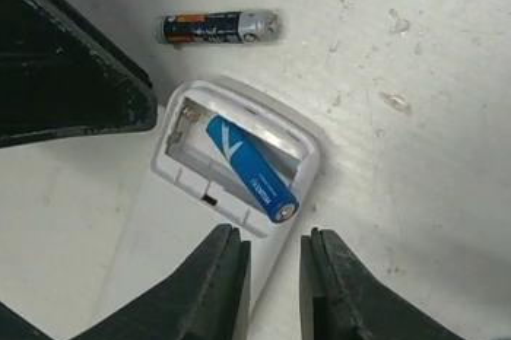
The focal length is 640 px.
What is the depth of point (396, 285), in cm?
20.7
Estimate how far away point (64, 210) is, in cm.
25.7
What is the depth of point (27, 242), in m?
0.269
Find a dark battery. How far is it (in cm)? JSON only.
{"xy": [219, 28], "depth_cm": 20.6}
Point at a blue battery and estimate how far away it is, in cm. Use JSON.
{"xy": [275, 197], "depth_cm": 19.5}
